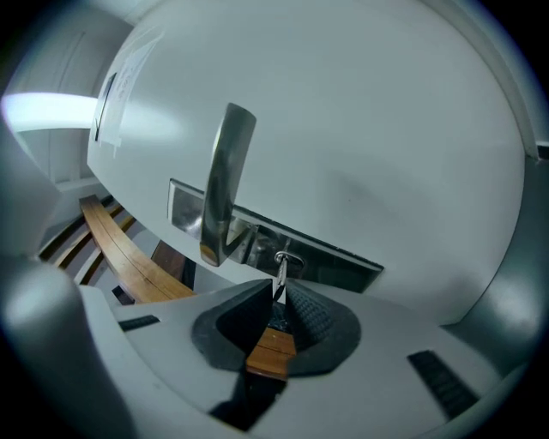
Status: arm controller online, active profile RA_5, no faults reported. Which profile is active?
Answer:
RA_5
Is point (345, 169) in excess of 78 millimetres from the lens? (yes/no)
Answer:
yes
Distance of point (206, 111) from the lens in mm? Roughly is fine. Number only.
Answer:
126
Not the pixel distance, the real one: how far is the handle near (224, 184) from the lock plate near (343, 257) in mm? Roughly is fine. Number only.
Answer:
148
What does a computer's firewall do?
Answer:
Filters network traffic
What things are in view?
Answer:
White door, metal lever, metal plate, small metal piece, wooden slats, gripper fingers
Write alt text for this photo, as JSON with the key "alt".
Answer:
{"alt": "Fisheye view of a gripper in front of a white door with a metal lever and plate, with wooden slats to the left."}
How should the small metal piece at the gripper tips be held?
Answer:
Firmly, keeping it straight
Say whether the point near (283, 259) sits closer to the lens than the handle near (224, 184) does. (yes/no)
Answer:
no
